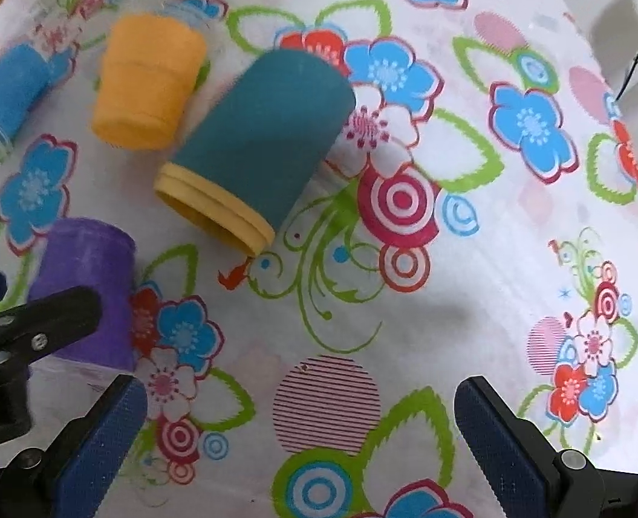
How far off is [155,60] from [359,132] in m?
0.131

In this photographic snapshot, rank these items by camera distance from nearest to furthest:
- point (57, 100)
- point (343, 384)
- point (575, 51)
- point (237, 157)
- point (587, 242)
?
point (237, 157) < point (343, 384) < point (587, 242) < point (57, 100) < point (575, 51)

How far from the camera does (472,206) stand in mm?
217

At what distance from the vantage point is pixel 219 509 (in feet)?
0.574

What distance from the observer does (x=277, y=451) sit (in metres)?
0.185

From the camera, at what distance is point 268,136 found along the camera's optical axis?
0.547 feet

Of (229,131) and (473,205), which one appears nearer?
(229,131)

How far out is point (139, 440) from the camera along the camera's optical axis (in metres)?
0.183

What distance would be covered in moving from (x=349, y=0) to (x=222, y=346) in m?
0.283

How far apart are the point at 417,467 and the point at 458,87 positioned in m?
0.252

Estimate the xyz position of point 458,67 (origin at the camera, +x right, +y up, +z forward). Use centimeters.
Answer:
(10.7, 14.5, 24.2)

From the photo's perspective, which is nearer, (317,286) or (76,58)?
(317,286)

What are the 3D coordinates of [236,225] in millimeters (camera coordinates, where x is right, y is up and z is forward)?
(-36, 15, 161)

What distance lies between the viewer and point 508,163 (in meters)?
0.225

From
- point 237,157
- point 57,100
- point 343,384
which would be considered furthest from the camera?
point 57,100

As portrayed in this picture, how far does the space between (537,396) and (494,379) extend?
0.036m

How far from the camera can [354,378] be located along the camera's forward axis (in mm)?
194

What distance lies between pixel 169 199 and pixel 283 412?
0.132m

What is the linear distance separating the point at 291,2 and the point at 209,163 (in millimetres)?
199

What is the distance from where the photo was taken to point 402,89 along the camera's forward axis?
235 millimetres

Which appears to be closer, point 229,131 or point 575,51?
point 229,131

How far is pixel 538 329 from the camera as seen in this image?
0.200 m

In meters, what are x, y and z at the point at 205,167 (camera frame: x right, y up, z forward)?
(-0.050, 0.041, 0.157)
